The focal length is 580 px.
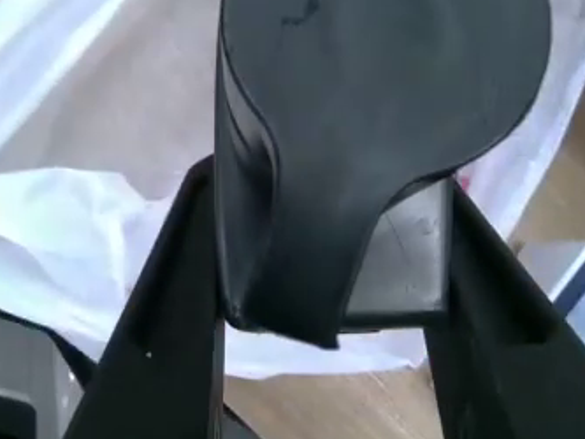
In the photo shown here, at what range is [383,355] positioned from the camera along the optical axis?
0.258 meters

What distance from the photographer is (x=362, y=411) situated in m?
0.341

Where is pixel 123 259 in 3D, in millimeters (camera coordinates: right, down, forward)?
(-67, 15, 222)

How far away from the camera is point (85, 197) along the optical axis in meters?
0.233

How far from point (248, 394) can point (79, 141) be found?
0.177 metres

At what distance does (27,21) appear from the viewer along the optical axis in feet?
0.664

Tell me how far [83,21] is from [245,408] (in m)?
0.227

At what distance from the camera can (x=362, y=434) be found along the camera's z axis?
339 millimetres

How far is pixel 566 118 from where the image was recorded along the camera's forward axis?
286mm

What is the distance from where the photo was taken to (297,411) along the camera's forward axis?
13.18 inches

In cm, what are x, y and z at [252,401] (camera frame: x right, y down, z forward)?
(-2.4, 10.4, 33.2)

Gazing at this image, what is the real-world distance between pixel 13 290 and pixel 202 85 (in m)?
0.174

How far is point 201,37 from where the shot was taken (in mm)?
340

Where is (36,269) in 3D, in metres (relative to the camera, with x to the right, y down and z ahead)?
(-0.101, 0.019, 0.218)

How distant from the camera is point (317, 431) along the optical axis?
0.335m
